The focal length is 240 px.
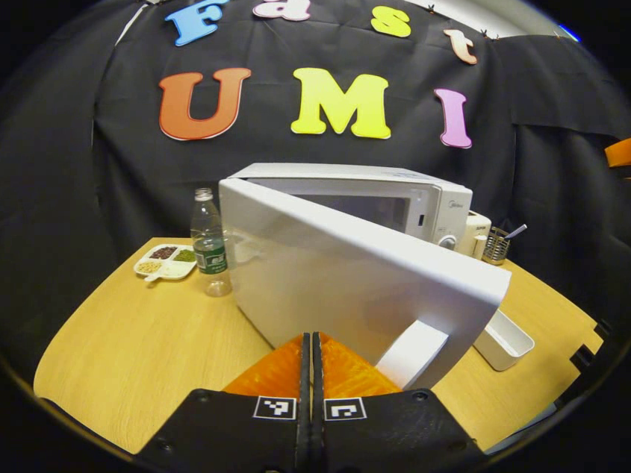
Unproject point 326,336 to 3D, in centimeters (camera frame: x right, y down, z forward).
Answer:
(0.7, 7.0, 13.4)

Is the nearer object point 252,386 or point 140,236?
point 252,386

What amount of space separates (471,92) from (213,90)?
995 mm

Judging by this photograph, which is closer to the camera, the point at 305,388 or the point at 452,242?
the point at 305,388

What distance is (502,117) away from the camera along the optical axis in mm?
677

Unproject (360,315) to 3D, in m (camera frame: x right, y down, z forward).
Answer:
(0.029, 0.058, 0.143)

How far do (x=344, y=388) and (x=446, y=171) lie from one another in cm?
91.3

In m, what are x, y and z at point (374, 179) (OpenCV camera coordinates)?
(0.084, -0.093, 0.325)

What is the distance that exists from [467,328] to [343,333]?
0.093 metres

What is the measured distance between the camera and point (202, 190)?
1.164 feet

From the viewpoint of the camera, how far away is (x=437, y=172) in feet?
2.523

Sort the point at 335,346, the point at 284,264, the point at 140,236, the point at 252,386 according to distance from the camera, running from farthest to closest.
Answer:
the point at 140,236 > the point at 284,264 > the point at 335,346 > the point at 252,386

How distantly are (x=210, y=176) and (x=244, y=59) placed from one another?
1.517 ft

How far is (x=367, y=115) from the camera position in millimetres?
689

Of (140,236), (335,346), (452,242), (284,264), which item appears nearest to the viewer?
(335,346)

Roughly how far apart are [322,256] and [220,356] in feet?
0.816

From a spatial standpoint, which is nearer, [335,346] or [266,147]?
[335,346]

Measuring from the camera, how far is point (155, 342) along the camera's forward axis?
10.55 inches

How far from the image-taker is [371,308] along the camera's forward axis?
0.134 m

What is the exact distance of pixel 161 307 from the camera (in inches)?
13.54

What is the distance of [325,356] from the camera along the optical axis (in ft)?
0.365

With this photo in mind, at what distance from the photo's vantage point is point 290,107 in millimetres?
636

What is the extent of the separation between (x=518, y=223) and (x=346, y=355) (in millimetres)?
1116
